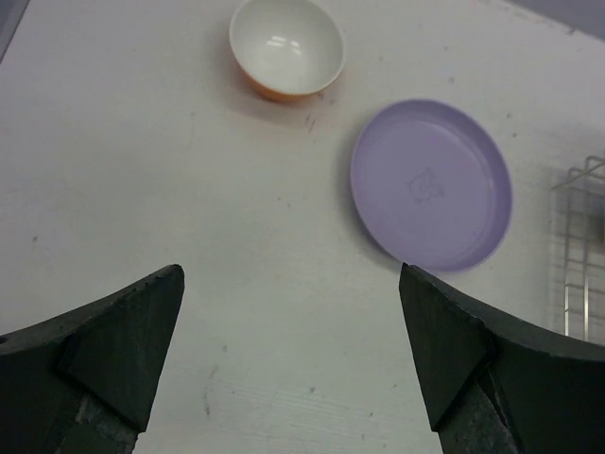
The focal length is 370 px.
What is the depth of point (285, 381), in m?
0.346
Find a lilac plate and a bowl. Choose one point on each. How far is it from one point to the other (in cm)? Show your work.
Lilac plate: at (431, 182), depth ≈ 42.3 cm
Bowl: at (286, 42), depth ≈ 39.8 cm
Offset across the image ≈ 22.2 cm
Depth offset = 42.3 - 39.8 = 2.5 cm
Distance = sqrt(offset across the image^2 + depth offset^2) = sqrt(22.2^2 + 2.5^2) = 22.3 cm
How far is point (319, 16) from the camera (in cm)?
37.9
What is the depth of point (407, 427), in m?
0.363
